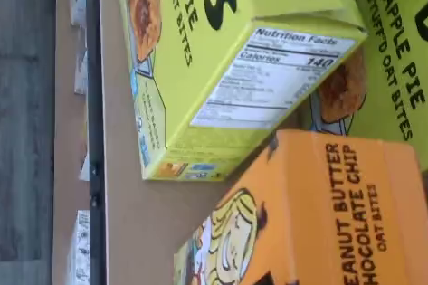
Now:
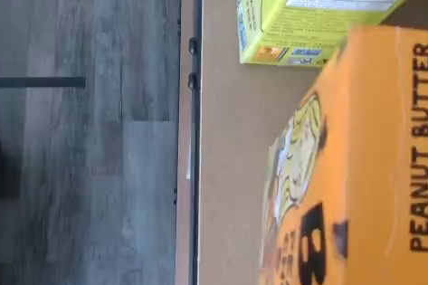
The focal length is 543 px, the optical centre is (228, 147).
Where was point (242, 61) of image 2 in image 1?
[144, 177]
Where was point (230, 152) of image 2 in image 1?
[137, 263]
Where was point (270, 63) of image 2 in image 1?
[169, 179]
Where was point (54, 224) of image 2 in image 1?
out of view
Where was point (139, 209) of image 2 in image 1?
out of view
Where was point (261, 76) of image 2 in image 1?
[162, 191]
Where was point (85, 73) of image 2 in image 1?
out of view
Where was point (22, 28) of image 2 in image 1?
out of view
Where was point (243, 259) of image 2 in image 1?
out of view
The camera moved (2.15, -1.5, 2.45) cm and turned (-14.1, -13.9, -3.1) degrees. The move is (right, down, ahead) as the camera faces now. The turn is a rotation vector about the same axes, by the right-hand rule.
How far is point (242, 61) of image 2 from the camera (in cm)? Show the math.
Same point in image 1: (144, 177)
Lens distortion: small
Corrected for the turn = (144, 177) rotated by (14.1, 13.9, 3.1) degrees = (279, 41)
Shift in x = 279 - 242 = 37 px
Pixels from centre = 279 - 228 = 51 px
Depth = (focal length × move right - pixels from centre × move ahead) / shift = (543 × 2.15 - 51 × 2.45) / 37 = (1167.45 - 124.95) / 37 = 1042.5 / 37 = 28.2 cm
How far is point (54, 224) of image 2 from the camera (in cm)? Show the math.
Same point in image 1: out of view, so can't triangulate
Depth ≈ 94.5 cm
